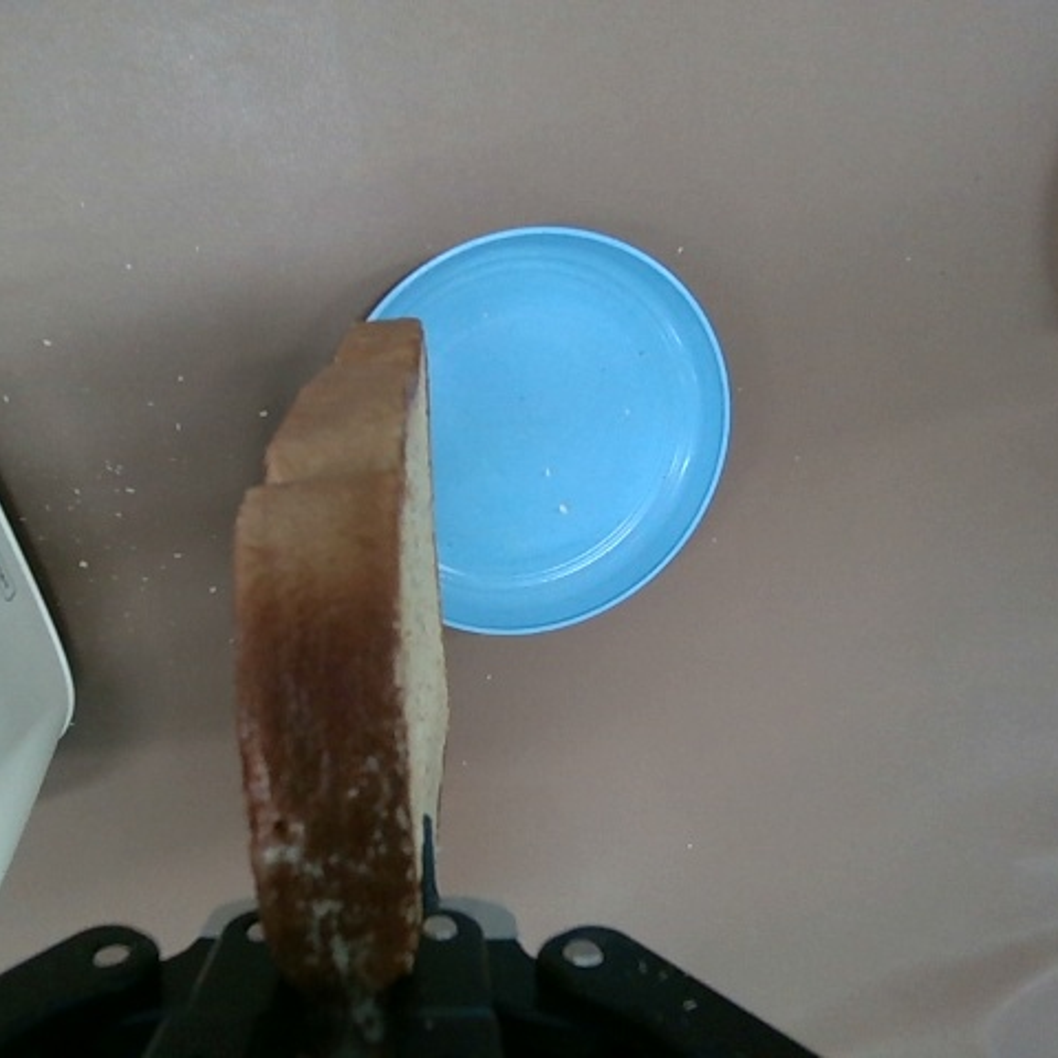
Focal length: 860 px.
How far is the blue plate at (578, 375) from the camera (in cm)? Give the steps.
Real size ≈ 19.4 cm
Opposite edges: (521, 229), (611, 604)
Size in pixels = √((611 − 521)² + (604 − 229)²) = 386 px
Depth = focal length × real size ÷ size in pixels = 860 × 19.4 ÷ 386 = 43.2 cm
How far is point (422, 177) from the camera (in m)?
0.372
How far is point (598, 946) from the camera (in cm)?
11.0
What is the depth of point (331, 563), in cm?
10.2
